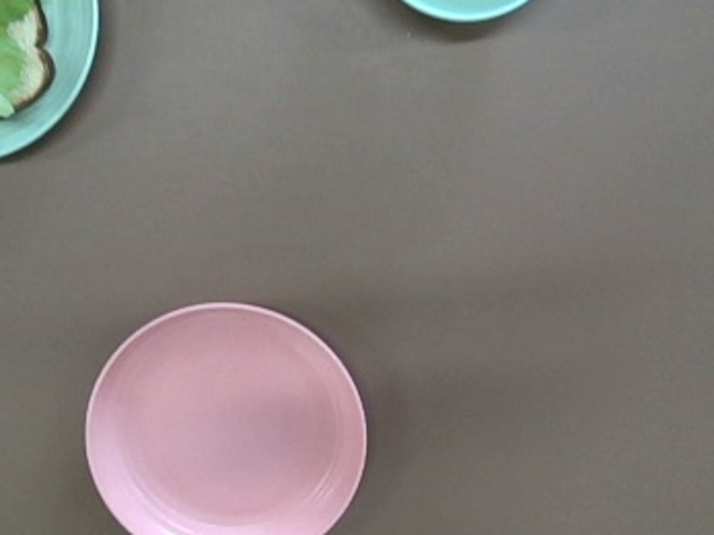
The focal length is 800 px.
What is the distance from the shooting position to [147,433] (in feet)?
1.93

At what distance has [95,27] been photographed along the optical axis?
0.52 metres

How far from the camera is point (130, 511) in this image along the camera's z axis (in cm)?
58.3

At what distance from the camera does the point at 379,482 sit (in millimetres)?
600

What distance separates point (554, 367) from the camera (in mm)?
587

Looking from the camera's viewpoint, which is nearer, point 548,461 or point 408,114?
point 408,114

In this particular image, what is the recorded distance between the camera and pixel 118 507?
578mm

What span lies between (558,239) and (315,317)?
18.3 cm

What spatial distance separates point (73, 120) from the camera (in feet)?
1.81

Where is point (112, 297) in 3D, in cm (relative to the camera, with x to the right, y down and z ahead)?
(-17.6, 2.1, 57.3)

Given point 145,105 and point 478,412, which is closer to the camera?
point 145,105

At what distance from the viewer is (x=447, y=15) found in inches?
19.95

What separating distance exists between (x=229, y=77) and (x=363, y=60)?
0.09m

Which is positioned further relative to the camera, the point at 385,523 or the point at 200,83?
the point at 385,523

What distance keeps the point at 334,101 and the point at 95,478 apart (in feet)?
1.03

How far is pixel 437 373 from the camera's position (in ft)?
1.92

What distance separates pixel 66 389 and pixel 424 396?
0.26m

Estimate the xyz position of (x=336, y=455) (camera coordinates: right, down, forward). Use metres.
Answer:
(-0.015, 0.138, 0.586)

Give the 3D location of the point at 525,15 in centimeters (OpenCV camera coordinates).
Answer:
(11.6, -17.3, 54.6)

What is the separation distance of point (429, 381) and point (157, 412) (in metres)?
0.20

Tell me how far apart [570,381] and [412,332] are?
0.405 ft
